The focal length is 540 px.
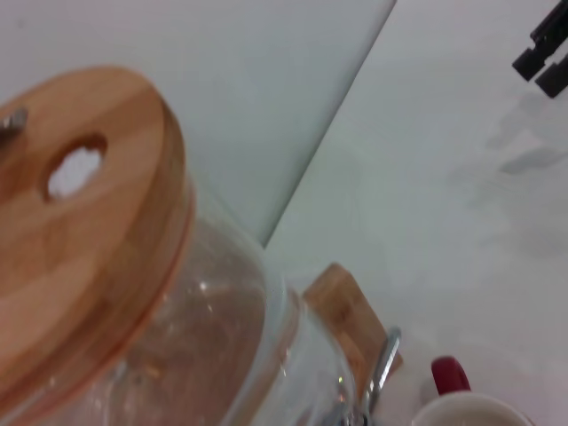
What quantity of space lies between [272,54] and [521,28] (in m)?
0.276

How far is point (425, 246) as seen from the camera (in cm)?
48.5

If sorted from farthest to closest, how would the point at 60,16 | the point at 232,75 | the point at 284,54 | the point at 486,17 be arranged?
the point at 486,17, the point at 284,54, the point at 232,75, the point at 60,16

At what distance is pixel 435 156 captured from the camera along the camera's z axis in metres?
0.541

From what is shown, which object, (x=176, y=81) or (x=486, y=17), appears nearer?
(x=176, y=81)

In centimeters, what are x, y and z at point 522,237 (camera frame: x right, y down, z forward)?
(20.1, 1.8, 45.0)

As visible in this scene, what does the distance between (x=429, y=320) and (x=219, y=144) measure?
0.245 meters

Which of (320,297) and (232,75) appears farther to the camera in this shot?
(232,75)

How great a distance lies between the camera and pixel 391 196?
53.5 cm

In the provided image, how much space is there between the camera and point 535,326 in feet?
1.326

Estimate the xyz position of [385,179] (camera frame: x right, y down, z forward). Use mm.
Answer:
(109, -37, 552)

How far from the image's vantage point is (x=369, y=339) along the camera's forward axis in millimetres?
383

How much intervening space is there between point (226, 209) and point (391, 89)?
25.1 cm

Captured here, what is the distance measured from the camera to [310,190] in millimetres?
589

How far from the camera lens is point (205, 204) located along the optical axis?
0.503 m

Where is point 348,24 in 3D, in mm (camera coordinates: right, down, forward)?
(84, -230, 653)

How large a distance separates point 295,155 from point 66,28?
28.4cm

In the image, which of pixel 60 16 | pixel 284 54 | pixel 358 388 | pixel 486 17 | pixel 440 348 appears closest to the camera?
pixel 358 388

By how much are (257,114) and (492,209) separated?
0.240 m

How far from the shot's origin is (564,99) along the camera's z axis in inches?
20.24

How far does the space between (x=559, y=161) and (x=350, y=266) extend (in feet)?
0.670

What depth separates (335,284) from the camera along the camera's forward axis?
33.4 centimetres

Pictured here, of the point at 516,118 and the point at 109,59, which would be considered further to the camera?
the point at 516,118
